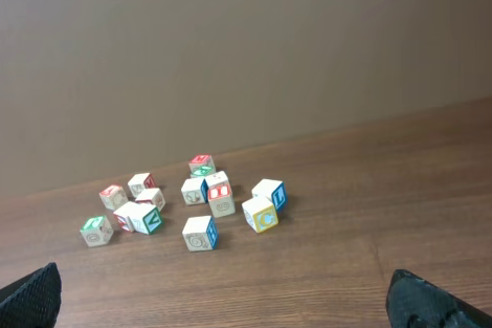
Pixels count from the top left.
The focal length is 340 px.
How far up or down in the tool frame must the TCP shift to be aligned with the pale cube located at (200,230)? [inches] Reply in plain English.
For the arm to point straight at the pale cube located at (200,230), its up/down shift in the gripper frame is 6.5 inches down.
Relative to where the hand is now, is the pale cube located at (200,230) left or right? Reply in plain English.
Relative to my fingers, the pale cube located at (200,230) is on my left.
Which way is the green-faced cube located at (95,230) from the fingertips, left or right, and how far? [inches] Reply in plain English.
I need to move sideways to line up with the green-faced cube located at (95,230), and the move is 7.1 inches to the left.
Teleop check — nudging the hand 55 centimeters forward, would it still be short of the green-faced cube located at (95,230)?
No
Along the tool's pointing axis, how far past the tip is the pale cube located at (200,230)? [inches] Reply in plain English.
The along-axis distance from the fingertips to the pale cube located at (200,230) works out to 9.9 inches.
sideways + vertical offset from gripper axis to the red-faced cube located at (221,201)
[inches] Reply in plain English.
The sideways and vertical offset from the gripper's axis to the red-faced cube located at (221,201) is 0.2 inches to the left and 6.5 inches down.
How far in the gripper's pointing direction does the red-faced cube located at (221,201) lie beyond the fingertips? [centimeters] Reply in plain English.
In the gripper's forward direction, the gap from the tips to the red-faced cube located at (221,201) measures 31.4 centimeters.
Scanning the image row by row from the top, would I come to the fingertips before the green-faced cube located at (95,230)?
No.
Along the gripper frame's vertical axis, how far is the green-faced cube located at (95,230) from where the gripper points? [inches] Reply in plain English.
The TCP, moving up or down in the tool frame to center on the green-faced cube located at (95,230), needs to go 8.3 inches down.
